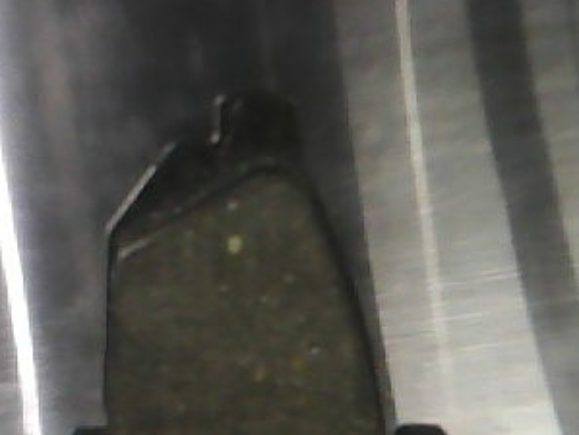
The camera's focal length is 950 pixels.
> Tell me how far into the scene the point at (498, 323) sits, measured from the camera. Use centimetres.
It's about 18.6 centimetres away.
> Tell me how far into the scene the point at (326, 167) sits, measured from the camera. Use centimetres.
It's about 17.7 centimetres away.
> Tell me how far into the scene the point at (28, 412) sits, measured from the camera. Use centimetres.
It's about 18.4 centimetres away.
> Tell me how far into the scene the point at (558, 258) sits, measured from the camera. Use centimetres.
It's about 18.4 centimetres away.
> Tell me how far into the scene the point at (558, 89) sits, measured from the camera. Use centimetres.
It's about 17.8 centimetres away.
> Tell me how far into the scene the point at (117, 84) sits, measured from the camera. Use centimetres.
It's about 17.2 centimetres away.
